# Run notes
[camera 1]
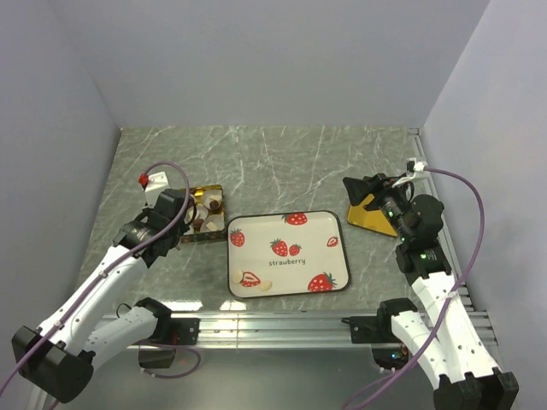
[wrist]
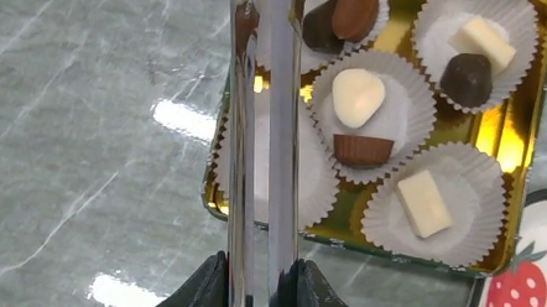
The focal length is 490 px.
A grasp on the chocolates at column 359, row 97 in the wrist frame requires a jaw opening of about 30 mm.
